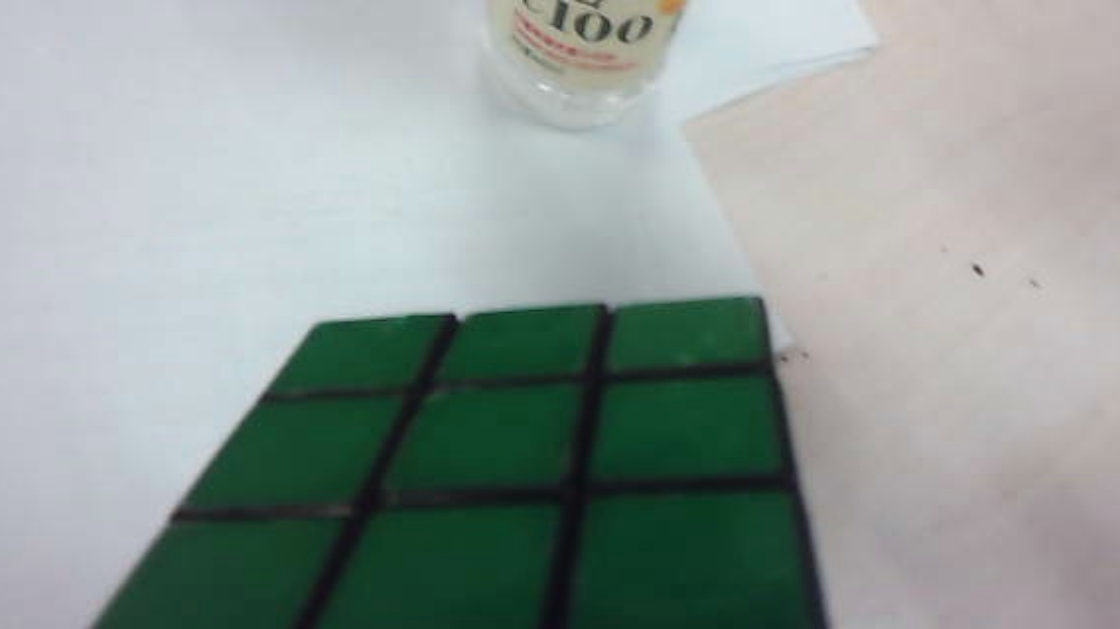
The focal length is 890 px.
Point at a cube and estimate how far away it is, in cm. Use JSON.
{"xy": [493, 551], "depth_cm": 7.1}
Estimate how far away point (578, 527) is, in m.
0.072
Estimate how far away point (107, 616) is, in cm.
7.2
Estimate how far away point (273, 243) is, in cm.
27.3
